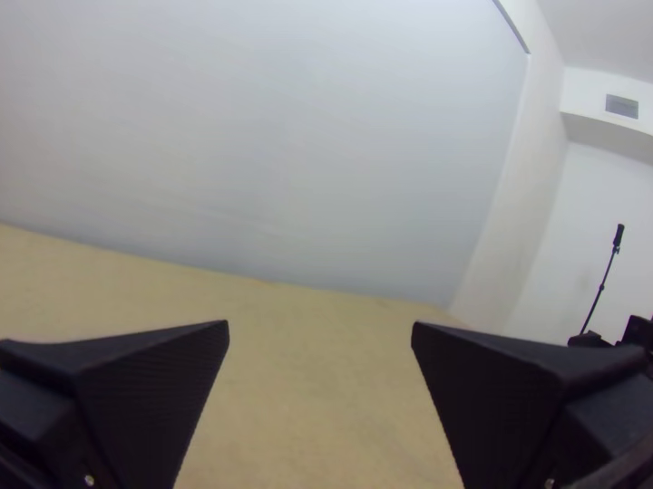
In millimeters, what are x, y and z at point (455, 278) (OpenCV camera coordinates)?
(506, 131, 1148)

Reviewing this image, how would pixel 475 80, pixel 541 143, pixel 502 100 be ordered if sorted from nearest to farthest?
pixel 475 80 → pixel 502 100 → pixel 541 143

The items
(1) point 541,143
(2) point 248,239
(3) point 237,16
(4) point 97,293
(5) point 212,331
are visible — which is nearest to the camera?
(5) point 212,331

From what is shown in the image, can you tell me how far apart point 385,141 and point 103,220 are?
64.8 cm

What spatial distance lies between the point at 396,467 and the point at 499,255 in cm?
135.0

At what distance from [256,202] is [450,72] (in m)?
0.679

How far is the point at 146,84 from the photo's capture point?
1.374 ft

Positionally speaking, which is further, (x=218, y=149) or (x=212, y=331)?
(x=218, y=149)

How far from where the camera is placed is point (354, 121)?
2.197 feet

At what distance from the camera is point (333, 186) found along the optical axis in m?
0.702

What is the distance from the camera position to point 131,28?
0.358 meters

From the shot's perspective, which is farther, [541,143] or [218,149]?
[541,143]

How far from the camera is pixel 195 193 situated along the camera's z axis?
0.541 metres

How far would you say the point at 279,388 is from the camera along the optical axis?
0.895 ft

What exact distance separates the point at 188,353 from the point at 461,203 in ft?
3.493

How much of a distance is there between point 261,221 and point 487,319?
1438 millimetres

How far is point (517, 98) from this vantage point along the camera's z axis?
101.5 cm

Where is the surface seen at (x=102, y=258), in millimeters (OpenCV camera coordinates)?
(-303, 18, 346)

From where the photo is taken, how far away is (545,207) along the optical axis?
1553 mm

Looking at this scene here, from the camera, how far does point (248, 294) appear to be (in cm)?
44.6

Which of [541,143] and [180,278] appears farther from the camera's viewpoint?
[541,143]

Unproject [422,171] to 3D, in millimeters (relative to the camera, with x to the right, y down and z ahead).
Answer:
(271, -207, 843)

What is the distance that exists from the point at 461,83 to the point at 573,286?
4.933ft
